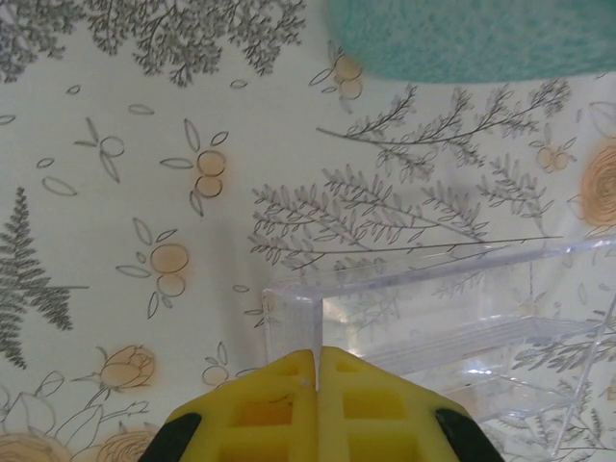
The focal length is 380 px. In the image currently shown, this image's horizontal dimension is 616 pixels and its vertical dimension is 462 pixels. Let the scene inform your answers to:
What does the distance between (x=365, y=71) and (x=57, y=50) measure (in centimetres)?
10.1

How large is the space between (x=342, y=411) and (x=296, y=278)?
8.7 cm

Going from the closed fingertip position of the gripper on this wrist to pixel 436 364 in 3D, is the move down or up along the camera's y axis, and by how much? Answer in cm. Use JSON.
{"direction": "down", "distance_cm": 2.9}

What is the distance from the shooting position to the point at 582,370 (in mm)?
214

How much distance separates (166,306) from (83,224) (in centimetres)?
4.0

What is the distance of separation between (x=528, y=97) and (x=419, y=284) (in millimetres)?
96

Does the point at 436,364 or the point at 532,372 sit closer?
the point at 436,364

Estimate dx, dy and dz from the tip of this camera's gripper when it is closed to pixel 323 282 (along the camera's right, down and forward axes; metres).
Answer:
(0.003, -0.014, 0.060)

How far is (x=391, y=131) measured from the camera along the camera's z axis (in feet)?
0.49

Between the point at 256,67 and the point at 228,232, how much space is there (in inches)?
2.31

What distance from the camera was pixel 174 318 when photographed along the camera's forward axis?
139mm

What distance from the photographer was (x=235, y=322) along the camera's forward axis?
14.6 cm

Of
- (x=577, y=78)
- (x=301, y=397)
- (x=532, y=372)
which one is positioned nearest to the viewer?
(x=301, y=397)

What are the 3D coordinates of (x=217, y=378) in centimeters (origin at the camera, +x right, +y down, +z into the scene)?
(-3.8, 5.9, 14.9)

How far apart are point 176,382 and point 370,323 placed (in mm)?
83

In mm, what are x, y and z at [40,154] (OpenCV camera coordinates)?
(-85, -24, 116)

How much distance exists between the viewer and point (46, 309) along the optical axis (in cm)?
12.6

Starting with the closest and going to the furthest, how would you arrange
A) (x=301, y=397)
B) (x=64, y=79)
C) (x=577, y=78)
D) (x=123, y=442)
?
(x=301, y=397) < (x=64, y=79) < (x=123, y=442) < (x=577, y=78)

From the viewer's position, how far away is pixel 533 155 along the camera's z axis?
0.17 metres

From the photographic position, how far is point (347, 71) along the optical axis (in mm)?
138

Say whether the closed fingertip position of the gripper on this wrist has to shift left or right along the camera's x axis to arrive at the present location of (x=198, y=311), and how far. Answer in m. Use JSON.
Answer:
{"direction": "left", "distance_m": 0.044}

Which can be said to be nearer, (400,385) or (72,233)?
(400,385)

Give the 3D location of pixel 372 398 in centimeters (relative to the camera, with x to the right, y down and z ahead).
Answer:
(1.2, 3.2, 7.2)

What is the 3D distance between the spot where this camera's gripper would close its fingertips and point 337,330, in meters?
0.07

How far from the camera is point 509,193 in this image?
0.17m

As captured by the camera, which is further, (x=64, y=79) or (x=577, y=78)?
(x=577, y=78)

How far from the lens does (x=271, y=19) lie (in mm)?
127
